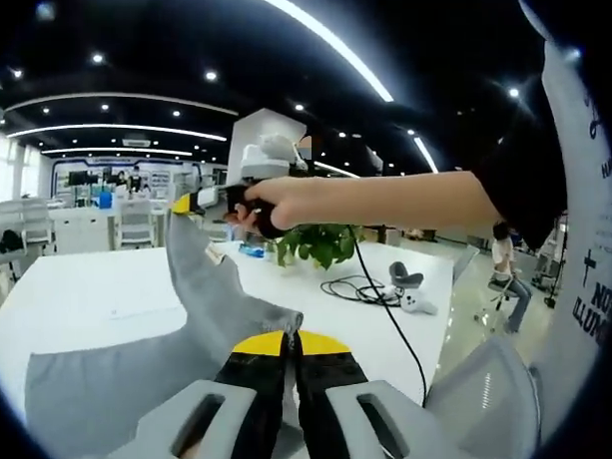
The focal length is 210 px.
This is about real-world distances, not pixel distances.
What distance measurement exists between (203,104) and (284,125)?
1611 millimetres

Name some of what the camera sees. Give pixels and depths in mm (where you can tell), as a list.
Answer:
- small label (216,258)
- white table (77,297)
- black cable coil (357,290)
- seated person (504,279)
- white controller (411,300): 606 mm
- grey towel (187,337): 348 mm

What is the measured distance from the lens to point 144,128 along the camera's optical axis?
3408 millimetres

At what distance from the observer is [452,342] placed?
1.57m

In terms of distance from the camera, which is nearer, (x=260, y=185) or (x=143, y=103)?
(x=260, y=185)

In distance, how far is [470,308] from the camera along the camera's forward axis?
2266 mm

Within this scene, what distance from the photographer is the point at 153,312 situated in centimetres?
40.1

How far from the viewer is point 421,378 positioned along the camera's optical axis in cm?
30.3

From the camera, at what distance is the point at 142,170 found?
4.66 metres

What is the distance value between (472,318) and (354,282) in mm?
2531

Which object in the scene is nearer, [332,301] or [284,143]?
[284,143]

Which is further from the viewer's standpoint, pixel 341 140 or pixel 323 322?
pixel 341 140

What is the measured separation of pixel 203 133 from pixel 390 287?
17.624 ft

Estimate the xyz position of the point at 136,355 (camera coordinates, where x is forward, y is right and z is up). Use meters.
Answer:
(0.247, -0.320, -0.236)

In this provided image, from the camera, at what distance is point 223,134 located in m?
4.69

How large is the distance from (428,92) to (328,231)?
3.32 meters

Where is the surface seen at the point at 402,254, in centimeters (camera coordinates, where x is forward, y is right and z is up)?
(149.2, 74.1, -18.9)

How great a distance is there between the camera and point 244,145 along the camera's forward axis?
358.1 cm
